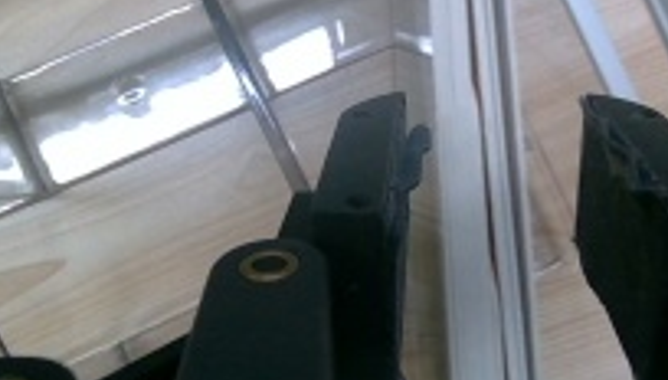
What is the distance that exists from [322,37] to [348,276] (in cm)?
18.9

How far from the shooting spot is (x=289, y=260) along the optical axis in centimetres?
7.7

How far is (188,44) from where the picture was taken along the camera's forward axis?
0.842ft

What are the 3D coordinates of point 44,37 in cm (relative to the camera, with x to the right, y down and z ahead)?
(-9.8, -5.3, 25.6)

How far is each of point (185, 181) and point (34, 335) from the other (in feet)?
0.23

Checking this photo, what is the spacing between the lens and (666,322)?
7.9 cm

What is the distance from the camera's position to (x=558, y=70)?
260 millimetres

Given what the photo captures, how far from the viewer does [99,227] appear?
0.26 metres

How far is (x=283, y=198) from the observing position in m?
0.26

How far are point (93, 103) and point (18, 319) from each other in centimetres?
7.7

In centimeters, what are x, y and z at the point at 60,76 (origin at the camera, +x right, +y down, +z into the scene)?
(-9.3, -3.9, 25.6)

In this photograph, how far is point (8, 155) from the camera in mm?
256

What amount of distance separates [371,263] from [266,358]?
0.02 m

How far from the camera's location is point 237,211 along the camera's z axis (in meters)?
0.26

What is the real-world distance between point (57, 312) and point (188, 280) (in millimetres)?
44

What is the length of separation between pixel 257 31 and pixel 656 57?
153mm

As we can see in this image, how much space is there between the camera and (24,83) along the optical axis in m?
0.26

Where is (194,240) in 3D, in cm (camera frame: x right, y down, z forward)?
(-4.7, 1.7, 25.8)
